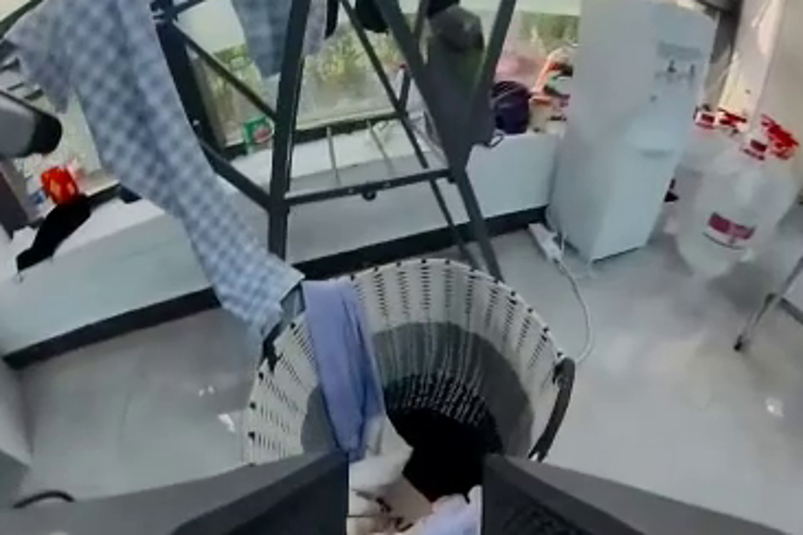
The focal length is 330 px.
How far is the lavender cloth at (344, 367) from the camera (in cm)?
55.8
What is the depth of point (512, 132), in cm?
104.3
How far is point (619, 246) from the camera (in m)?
1.099
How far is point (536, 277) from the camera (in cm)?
109.7
